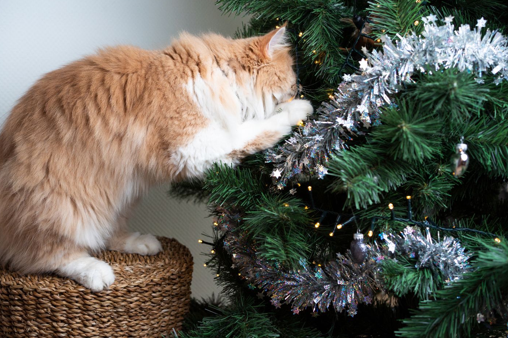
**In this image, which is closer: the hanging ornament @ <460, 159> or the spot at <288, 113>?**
hanging ornament @ <460, 159>

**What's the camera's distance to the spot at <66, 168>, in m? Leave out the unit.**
1.093

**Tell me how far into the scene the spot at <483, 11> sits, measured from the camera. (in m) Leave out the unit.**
0.986

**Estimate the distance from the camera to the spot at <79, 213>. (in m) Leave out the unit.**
1.110

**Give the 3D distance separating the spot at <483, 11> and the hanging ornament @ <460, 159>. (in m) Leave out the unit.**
0.347

